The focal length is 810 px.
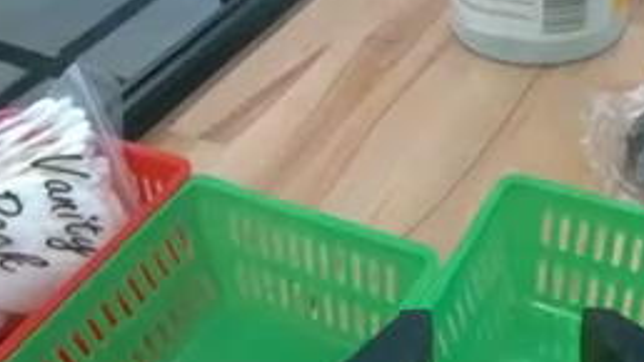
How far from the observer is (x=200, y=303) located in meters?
0.339

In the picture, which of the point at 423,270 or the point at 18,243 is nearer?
the point at 423,270

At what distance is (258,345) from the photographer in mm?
328

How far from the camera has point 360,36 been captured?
0.497 meters

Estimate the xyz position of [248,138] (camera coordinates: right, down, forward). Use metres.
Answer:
(-0.037, -0.022, 0.438)

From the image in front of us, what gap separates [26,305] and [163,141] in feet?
0.435

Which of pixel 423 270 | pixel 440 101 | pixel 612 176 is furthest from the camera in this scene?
pixel 440 101

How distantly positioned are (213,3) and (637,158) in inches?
80.03

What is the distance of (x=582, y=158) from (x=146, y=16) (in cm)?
206.6

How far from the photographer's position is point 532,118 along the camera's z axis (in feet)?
1.354

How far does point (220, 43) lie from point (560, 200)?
26.4 centimetres

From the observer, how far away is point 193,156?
43.3 centimetres

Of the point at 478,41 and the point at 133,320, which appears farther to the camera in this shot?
the point at 478,41

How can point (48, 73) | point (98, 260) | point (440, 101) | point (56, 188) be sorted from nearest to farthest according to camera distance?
point (98, 260) → point (56, 188) → point (440, 101) → point (48, 73)

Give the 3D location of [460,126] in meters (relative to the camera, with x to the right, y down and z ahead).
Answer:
(0.073, -0.029, 0.417)

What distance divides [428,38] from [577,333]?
232 mm

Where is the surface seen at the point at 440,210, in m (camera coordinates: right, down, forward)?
(0.056, 0.014, 0.373)

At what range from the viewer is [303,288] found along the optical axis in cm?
32.0

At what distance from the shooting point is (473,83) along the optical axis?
0.444m

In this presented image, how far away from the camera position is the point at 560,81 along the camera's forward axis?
1.422ft

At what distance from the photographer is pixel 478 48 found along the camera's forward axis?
0.457 m

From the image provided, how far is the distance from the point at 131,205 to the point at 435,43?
0.219 meters

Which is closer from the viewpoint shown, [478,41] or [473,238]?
[473,238]
